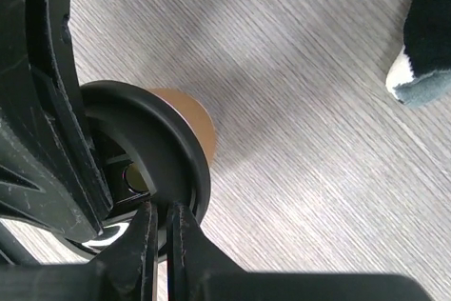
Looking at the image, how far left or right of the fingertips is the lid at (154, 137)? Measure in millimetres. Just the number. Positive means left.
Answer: 5
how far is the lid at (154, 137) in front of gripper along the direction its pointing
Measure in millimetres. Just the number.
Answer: 20
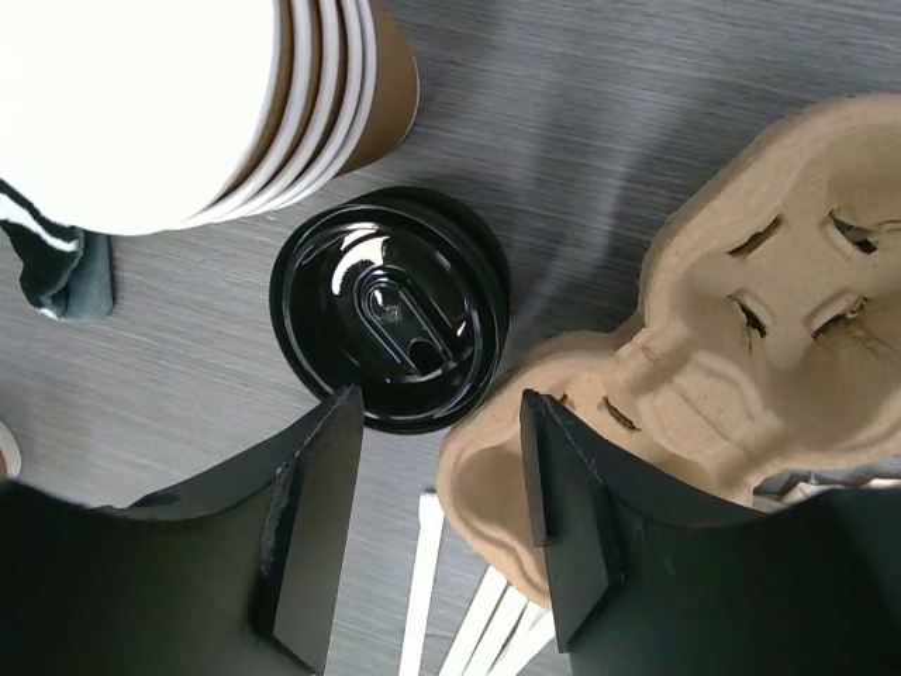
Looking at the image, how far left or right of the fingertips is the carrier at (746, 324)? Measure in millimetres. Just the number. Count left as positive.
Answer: -117
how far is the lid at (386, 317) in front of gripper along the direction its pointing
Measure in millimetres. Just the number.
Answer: 63
